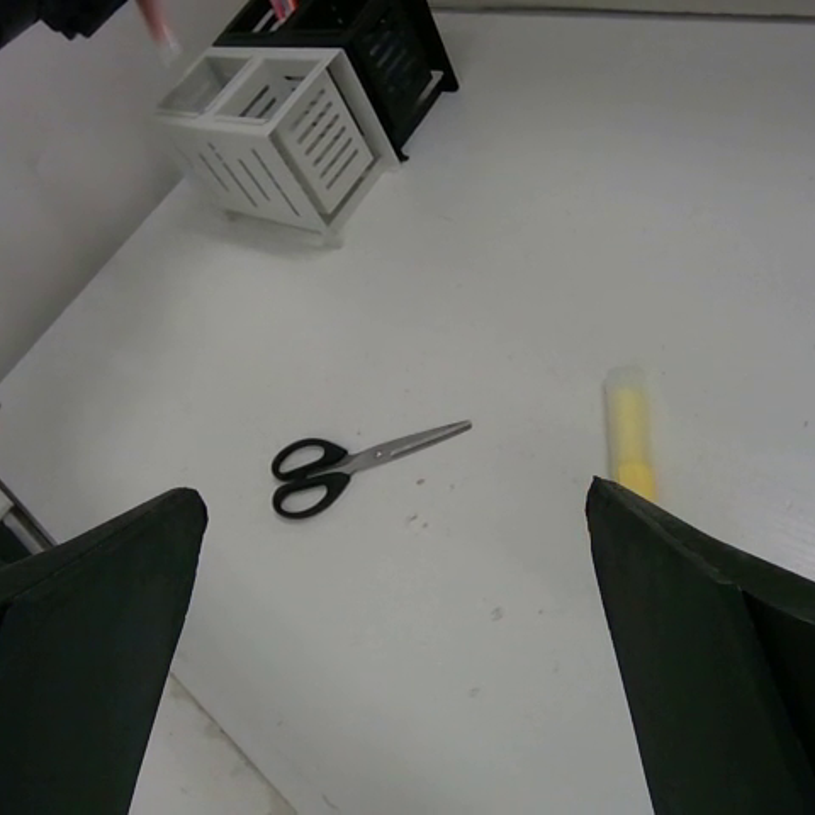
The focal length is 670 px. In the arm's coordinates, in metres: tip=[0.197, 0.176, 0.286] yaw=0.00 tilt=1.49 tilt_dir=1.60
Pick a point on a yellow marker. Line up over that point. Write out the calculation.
Yellow marker: at (623, 389)
Going straight down, the gripper lands at: (599, 716)
Offset right in the image ≈ 0.049 m
Offset up in the image ≈ 0.191 m
Image right, in the arm's axes = (cos(yaw), sin(yaw)) = (cos(0.00), sin(0.00)) = (1.000, 0.000)
Image up, in the arm's axes = (-sin(yaw), cos(yaw)) = (0.000, 1.000)
Move = offset right × image right + offset up × image up = 0.049 × (1.000, 0.000) + 0.191 × (0.000, 1.000) = (0.049, 0.191) m
Goal = tip + move = (0.197, 0.176) + (0.049, 0.191) = (0.246, 0.367) m
Length of the move = √(0.049² + 0.191²) = 0.197 m
Already lined up (within 0.02 m)? 0.197 ≥ 0.02, so no
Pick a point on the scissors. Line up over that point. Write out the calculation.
Scissors: at (333, 471)
Going straight down, the gripper lands at: (599, 716)
Offset right in the image ≈ -0.164 m
Offset up in the image ≈ 0.180 m
Image right, in the arm's axes = (cos(yaw), sin(yaw)) = (cos(0.00), sin(0.00)) = (1.000, 0.000)
Image up, in the arm's axes = (-sin(yaw), cos(yaw)) = (0.000, 1.000)
Move = offset right × image right + offset up × image up = -0.164 × (1.000, 0.000) + 0.180 × (0.000, 1.000) = (-0.164, 0.180) m
Goal = tip + move = (0.197, 0.176) + (-0.164, 0.180) = (0.033, 0.356) m
Length of the move = √((-0.164)² + 0.180²) = 0.244 m
Already lined up (within 0.02 m)? 0.244 ≥ 0.02, so no
